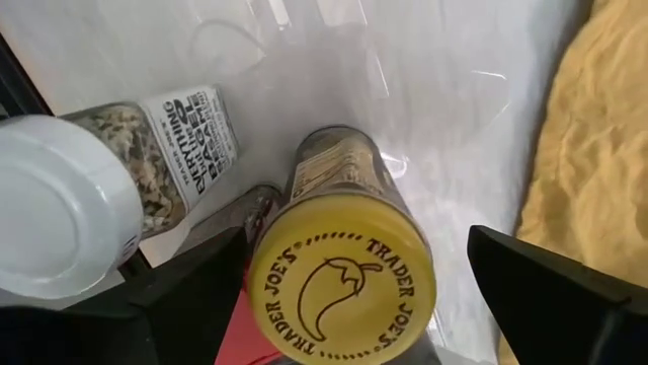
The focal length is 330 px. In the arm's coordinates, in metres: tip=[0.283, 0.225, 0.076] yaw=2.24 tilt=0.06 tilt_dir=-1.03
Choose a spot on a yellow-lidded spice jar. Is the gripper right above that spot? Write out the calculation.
Yellow-lidded spice jar: pixel (342, 274)
Spot straight below the gripper: (362, 240)
Offset right in the picture ~ -0.006 m
Offset up in the picture ~ 0.006 m (measured in the arm's xy plane; from this camera angle, the point appears below the landing spot)
Picture right, in the arm's axes = (cos(yaw), sin(yaw)) = (cos(2.24), sin(2.24)) = (-0.620, 0.784)
Picture up, in the arm's axes = (-sin(yaw), cos(yaw)) = (-0.784, -0.620)
Move = offset right * picture right + offset up * picture up = -0.006 * (-0.620, 0.784) + 0.006 * (-0.784, -0.620) = (-0.001, -0.008) m
Goal = tip + move = (0.283, 0.225) + (-0.001, -0.008) = (0.282, 0.217) m
Length of the move = sqrt((-0.001)**2 + (-0.008)**2) = 0.008 m
Lined up (within 0.02 m)? 0.008 < 0.02, so yes
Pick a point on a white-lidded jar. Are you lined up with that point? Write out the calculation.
White-lidded jar: pixel (61, 203)
Spot straight below the gripper: (362, 240)
Offset right in the picture ~ -0.071 m
Offset up in the picture ~ 0.024 m
Picture right, in the arm's axes = (cos(yaw), sin(yaw)) = (cos(2.24), sin(2.24)) = (-0.620, 0.784)
Picture up, in the arm's axes = (-sin(yaw), cos(yaw)) = (-0.784, -0.620)
Move = offset right * picture right + offset up * picture up = -0.071 * (-0.620, 0.784) + 0.024 * (-0.784, -0.620) = (0.025, -0.071) m
Goal = tip + move = (0.283, 0.225) + (0.025, -0.071) = (0.308, 0.154) m
Length of the move = sqrt(0.025**2 + (-0.071)**2) = 0.075 m
Lined up (within 0.02 m)? 0.075 >= 0.02, so no
